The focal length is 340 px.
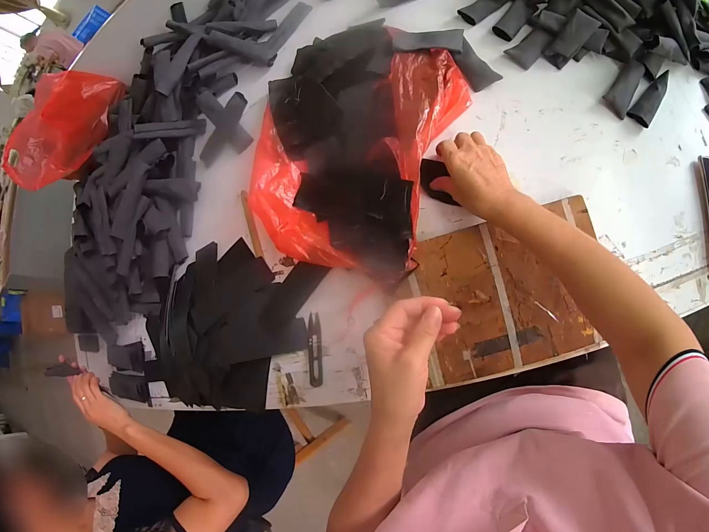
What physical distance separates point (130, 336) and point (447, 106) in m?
0.757

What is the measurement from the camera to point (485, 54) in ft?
1.303

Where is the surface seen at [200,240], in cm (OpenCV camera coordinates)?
(-27.3, -4.5, 56.0)

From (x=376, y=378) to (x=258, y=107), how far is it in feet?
1.675

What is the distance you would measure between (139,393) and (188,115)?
58.4 cm

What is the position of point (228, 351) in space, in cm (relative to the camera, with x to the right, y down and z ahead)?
(-18.8, 12.5, 47.0)

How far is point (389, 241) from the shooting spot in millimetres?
400

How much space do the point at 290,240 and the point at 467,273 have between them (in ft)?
0.711

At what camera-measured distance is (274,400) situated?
47.8cm

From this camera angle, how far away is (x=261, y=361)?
48.2 centimetres

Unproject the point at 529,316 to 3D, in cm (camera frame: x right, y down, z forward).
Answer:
(20.2, 5.9, 35.4)

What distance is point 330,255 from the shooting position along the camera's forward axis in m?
0.409

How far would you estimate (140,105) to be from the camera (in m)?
0.550

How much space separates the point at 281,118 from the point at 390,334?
1.290 feet

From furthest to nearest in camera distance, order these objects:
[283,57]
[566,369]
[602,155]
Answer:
[283,57], [566,369], [602,155]

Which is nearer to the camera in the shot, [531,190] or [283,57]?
[531,190]

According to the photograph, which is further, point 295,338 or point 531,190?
point 295,338

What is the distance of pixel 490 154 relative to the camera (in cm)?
34.7

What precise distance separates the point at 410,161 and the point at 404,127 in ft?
0.154

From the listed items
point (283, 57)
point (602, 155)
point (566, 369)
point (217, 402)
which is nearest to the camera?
point (602, 155)

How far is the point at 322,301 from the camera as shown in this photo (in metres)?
0.457

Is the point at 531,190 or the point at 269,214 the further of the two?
the point at 269,214

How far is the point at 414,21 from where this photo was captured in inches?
17.23
